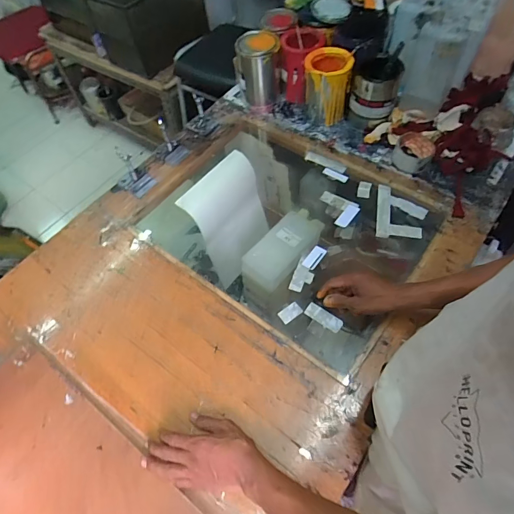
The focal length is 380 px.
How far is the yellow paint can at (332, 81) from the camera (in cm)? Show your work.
Endpoints: (333, 46), (318, 122)
Actual size ≈ 19.2 cm
Apparent size = √((333 − 318)² + (122 − 46)²) = 77 px
Distance from the camera = focal length × actual size / apparent size = 380 × 19.2 / 77 = 94.8 cm
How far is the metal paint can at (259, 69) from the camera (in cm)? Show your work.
Endpoints: (257, 30), (254, 108)
Actual size ≈ 20.7 cm
Apparent size = √((257 − 254)² + (108 − 30)²) = 78 px
Distance from the camera = focal length × actual size / apparent size = 380 × 20.7 / 78 = 100.8 cm
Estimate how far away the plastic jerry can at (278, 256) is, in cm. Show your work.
Endpoints: (317, 220), (257, 285)
Actual size ≈ 20.8 cm
Apparent size = √((317 − 257)² + (285 − 220)²) = 88 px
Distance from the camera = focal length × actual size / apparent size = 380 × 20.8 / 88 = 89.8 cm
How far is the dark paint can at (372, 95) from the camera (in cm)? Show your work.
Endpoints: (383, 56), (364, 127)
Actual size ≈ 17.7 cm
Apparent size = √((383 − 364)² + (127 − 56)²) = 73 px
Distance from the camera = focal length × actual size / apparent size = 380 × 17.7 / 73 = 92.1 cm
